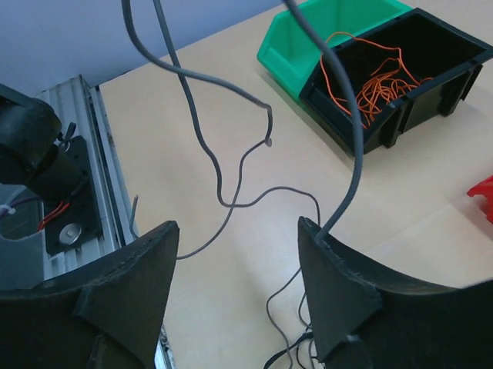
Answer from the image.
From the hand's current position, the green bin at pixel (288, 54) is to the right.
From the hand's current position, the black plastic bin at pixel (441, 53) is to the right.
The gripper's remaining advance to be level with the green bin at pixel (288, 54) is 0.376 meters.
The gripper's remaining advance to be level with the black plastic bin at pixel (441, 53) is 0.276 meters.
